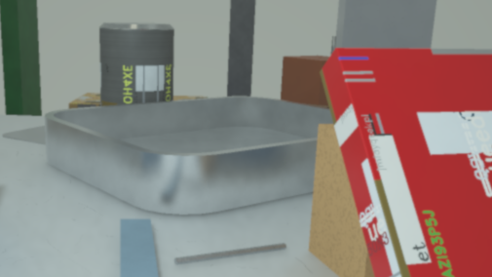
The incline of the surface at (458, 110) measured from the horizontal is 49°.
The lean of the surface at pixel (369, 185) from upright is 1°.
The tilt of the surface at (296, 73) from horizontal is 90°.
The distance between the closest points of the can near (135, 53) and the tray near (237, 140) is 0.7 centimetres.
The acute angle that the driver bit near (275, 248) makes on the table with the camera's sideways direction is 28°.
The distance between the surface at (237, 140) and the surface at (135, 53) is 12.7 centimetres.
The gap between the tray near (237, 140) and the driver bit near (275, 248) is 6.6 centimetres.
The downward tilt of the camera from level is 11°.
